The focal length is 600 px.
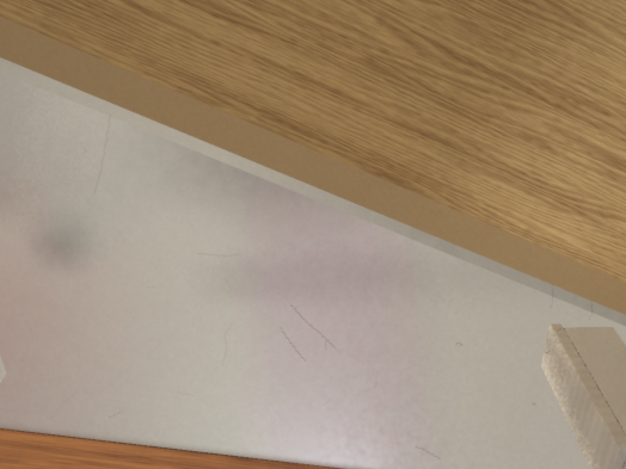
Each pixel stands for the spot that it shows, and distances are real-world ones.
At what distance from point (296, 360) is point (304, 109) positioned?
0.712 m

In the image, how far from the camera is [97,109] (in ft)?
0.397

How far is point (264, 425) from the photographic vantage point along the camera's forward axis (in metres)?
0.157

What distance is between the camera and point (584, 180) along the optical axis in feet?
2.864

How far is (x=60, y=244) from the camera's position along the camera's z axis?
5.28 inches

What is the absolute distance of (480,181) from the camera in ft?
2.870

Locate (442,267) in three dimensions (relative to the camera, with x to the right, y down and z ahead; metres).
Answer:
(0.030, 0.008, 0.136)

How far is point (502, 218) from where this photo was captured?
901 mm

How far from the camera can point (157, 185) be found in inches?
5.03

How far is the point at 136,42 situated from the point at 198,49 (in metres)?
0.081

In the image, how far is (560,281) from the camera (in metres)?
0.145

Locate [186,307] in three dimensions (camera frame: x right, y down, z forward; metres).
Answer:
(-0.030, 0.017, 0.141)

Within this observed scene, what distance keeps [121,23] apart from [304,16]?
236mm

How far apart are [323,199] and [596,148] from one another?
836mm

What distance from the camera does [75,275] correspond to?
13.7 cm

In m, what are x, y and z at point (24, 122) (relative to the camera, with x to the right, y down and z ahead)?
(-0.058, -0.023, 0.122)
